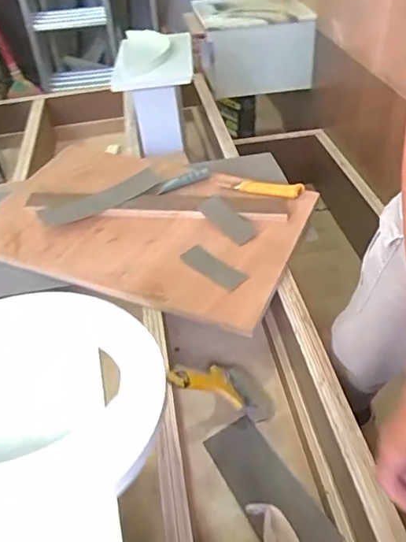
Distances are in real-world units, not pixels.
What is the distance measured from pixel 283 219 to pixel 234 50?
993 millimetres

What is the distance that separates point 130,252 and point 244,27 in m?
1.137

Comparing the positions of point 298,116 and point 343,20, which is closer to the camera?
point 343,20

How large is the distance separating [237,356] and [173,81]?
70.5 cm

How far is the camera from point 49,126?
1751 mm

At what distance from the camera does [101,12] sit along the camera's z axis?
7.822ft

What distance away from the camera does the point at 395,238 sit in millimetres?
548

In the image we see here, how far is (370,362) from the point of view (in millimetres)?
667

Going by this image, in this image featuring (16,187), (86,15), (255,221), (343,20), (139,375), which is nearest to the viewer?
(139,375)

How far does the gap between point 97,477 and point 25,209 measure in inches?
30.14

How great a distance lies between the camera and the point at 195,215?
1038mm

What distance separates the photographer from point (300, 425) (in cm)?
83.2

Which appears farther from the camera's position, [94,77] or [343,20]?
[94,77]

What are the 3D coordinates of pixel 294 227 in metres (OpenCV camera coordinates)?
(0.183, -0.087, 1.001)

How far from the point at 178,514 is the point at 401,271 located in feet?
1.297

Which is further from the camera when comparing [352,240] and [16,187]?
[352,240]

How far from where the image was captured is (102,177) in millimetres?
1200

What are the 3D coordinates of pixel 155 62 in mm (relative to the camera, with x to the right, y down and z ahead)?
(-119, -523, 1267)

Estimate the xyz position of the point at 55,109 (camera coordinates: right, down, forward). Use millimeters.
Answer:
(-505, -554, 1736)

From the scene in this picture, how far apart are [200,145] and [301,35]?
1.751ft

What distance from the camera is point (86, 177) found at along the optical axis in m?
1.194

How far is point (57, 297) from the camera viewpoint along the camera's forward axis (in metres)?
0.622

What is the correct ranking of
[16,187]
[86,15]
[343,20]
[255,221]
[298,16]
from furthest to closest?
[86,15] > [298,16] > [343,20] > [16,187] > [255,221]
